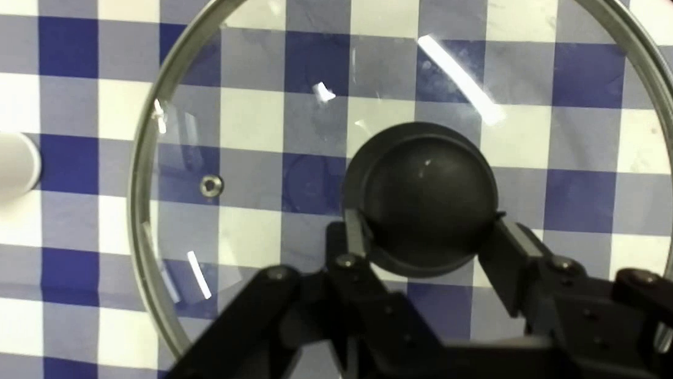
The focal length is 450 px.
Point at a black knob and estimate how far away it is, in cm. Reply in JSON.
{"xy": [428, 180], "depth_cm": 15.6}
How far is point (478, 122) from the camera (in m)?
0.299
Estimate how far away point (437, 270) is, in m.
0.160
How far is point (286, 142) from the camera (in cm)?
30.8
